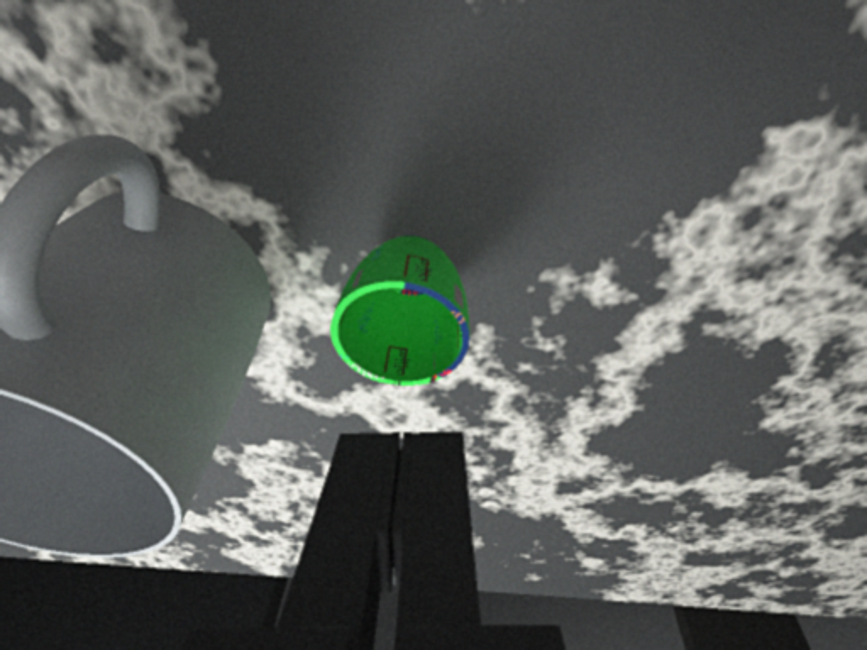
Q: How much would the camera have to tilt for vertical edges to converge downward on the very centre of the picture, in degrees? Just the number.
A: 41
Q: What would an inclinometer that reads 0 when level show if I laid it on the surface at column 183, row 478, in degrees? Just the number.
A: 90
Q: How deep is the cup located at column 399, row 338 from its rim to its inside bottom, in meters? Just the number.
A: 0.040
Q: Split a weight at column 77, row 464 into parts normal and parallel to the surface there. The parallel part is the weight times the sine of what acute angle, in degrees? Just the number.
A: 89
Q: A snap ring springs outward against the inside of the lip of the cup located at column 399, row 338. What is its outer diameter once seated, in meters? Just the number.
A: 0.041
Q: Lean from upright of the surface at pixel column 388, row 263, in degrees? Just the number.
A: 4
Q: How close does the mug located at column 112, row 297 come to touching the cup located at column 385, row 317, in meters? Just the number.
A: 0.034
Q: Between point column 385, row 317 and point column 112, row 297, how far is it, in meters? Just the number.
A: 0.089
